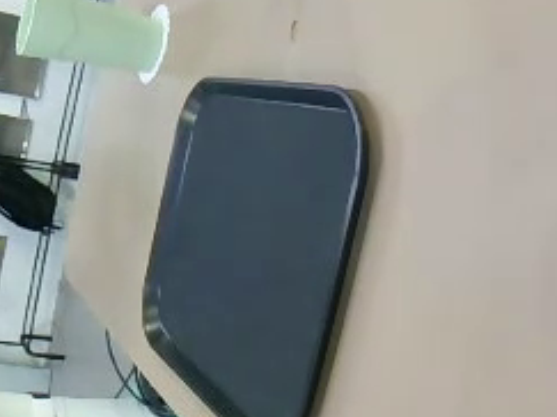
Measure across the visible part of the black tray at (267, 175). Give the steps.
Actual span ≈ 26.4 cm
Edges: (216, 413), (287, 84)
Apparent span = √((287 − 216)² + (413 − 84)²) = 337 px
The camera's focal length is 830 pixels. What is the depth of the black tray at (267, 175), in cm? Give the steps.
Depth = focal length × actual span / apparent span = 830 × 26.4 / 337 = 65.0 cm
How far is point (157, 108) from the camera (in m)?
0.924
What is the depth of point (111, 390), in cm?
357.6
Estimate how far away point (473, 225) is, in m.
0.423
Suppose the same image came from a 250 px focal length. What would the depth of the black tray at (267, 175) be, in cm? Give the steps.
Depth = focal length × actual span / apparent span = 250 × 26.4 / 337 = 19.6 cm
